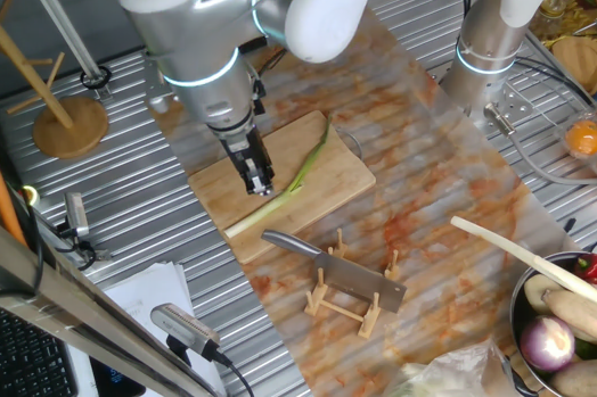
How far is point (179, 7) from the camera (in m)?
0.558
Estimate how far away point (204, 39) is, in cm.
60.0
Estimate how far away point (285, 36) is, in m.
0.575
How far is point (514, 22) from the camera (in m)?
0.966
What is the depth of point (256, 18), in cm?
60.0
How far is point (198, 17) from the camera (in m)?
0.577
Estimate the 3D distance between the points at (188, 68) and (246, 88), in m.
0.096
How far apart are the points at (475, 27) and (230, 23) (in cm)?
56.9
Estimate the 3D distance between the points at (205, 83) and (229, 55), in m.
0.046
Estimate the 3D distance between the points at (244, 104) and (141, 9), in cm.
18.7
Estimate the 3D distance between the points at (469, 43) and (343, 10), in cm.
54.5
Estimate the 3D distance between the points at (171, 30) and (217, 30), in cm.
5.1
